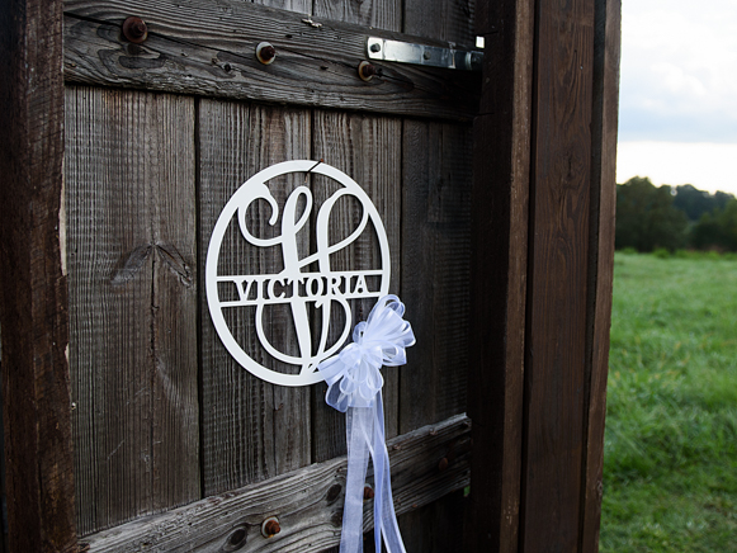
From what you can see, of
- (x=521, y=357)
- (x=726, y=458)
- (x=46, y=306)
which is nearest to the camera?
(x=46, y=306)

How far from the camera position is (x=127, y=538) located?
1.14m

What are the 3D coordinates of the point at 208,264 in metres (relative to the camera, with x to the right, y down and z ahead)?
(-0.30, -0.03, 1.21)

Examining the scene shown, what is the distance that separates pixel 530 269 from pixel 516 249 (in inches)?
3.0

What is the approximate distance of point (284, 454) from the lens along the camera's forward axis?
1350mm

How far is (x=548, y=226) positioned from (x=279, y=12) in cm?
78

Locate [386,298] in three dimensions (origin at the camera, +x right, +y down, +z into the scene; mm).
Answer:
(45, 51, 1446)

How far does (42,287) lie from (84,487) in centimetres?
37

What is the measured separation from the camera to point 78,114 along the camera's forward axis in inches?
41.0

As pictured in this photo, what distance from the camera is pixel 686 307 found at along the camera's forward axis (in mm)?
8565

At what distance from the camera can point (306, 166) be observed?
4.30 feet

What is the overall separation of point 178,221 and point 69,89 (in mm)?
283

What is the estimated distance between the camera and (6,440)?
3.42ft

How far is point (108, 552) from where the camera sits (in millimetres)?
1124

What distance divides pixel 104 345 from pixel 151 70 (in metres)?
0.49

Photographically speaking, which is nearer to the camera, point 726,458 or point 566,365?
point 566,365

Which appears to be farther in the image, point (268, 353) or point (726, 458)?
point (726, 458)

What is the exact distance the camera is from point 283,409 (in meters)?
1.34

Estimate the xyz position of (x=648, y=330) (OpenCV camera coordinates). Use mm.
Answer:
(3424, 657, 7263)

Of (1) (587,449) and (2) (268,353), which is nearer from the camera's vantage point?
(2) (268,353)

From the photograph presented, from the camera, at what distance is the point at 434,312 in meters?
1.57

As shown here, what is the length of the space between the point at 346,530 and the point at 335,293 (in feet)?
1.72

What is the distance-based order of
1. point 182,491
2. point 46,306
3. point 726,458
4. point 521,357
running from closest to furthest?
point 46,306 → point 182,491 → point 521,357 → point 726,458
